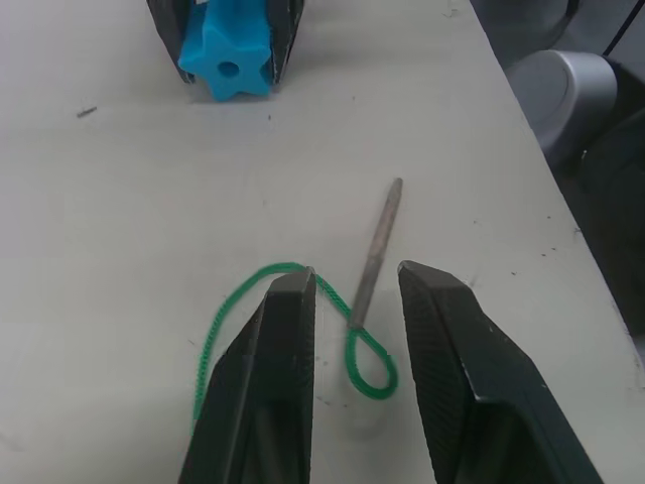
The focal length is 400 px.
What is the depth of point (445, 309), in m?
0.072
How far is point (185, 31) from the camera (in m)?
0.139
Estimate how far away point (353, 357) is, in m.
0.107
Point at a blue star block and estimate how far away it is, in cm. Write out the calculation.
Pixel: (227, 42)
Edge pixels: (181, 50), (270, 50)
Size in pixels = 270 - 181 = 89 px
Actual size ~ 3.1 cm
Distance = focal length * actual size / size in pixels = 400 * 3.1 / 89 = 13.9 cm
